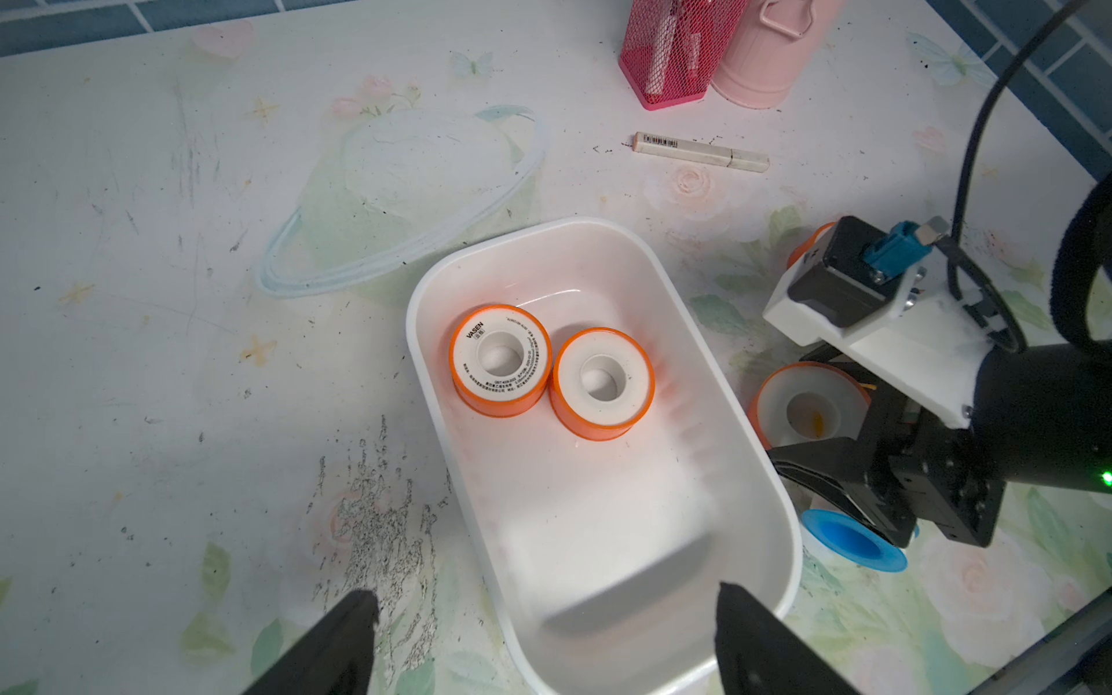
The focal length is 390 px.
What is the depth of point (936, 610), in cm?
26.5
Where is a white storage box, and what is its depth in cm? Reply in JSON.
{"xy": [421, 361], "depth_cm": 21.8}
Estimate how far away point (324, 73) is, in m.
0.365
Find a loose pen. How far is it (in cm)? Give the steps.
Pixel: (701, 152)
Opposite edges: (631, 140), (769, 165)
Apparent size = sqrt((769 - 631)**2 + (165 - 140)**2) = 140 px
Actual size ~ 13.3 cm
Depth = focal length * actual size / apparent size = 390 * 13.3 / 140 = 37.0 cm
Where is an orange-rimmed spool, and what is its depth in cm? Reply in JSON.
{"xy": [807, 408], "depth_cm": 27.1}
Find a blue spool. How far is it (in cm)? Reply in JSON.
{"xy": [851, 545], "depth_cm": 25.1}
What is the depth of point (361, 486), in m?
0.257
